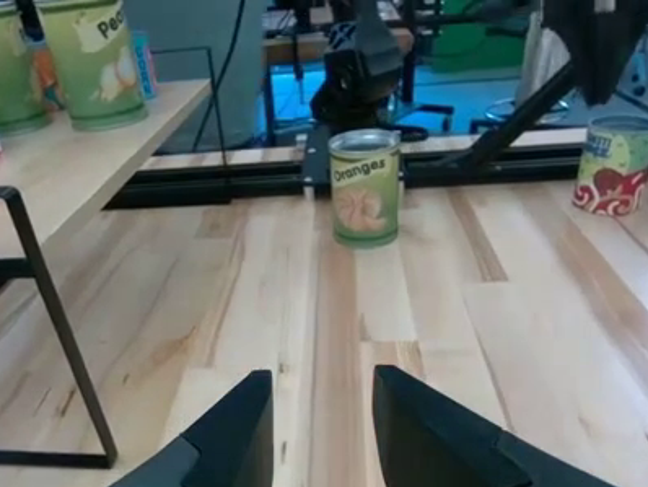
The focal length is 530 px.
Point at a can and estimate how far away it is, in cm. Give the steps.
Location: (362, 149)
Endpoints: (364, 129), (364, 246)
Size in pixels = 246 − 129 = 117 px
Physical size ≈ 11.2 cm
Distance from the camera = focal length × physical size / size in pixels = 530 × 11.2 / 117 = 50.7 cm
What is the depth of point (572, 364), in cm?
36.4
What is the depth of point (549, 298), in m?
0.427
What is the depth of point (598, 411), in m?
0.326
